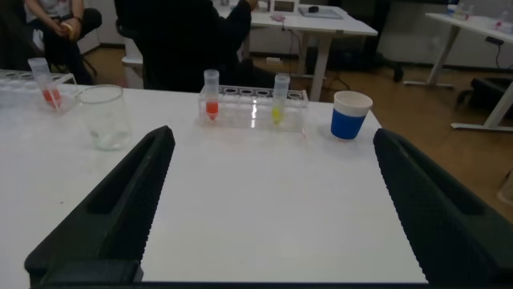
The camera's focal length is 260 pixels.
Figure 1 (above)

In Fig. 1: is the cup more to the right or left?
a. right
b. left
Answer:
a.
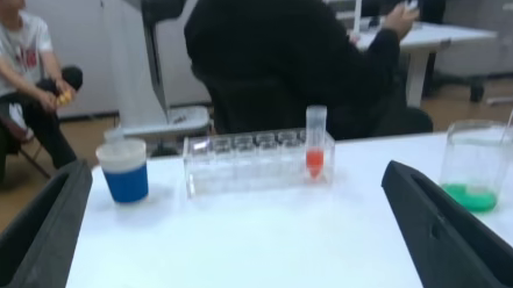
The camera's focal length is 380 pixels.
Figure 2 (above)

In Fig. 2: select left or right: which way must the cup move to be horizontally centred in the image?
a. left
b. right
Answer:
b.
